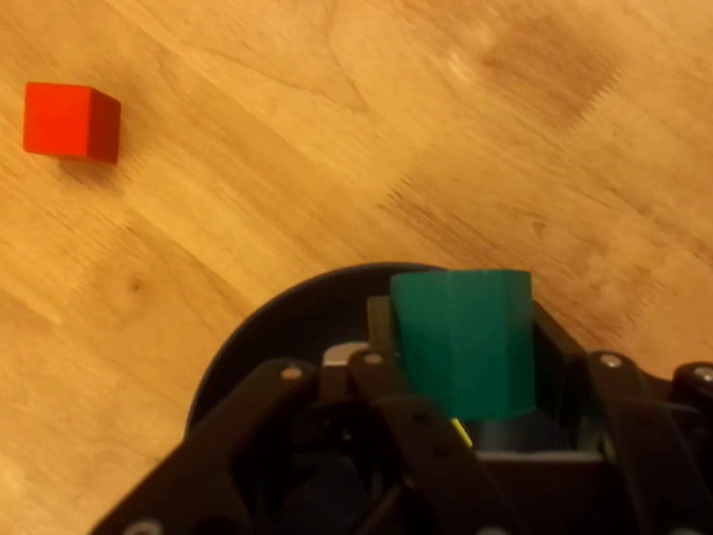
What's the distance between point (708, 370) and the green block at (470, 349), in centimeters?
roughly 5.1 centimeters

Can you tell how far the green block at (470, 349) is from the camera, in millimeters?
Close to 138 millimeters.

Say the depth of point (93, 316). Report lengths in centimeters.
About 29.3 centimeters from the camera.

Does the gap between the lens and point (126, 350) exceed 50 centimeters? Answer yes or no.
No.

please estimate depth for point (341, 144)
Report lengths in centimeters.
Approximately 27.7 centimeters.

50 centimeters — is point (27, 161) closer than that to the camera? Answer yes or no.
Yes.

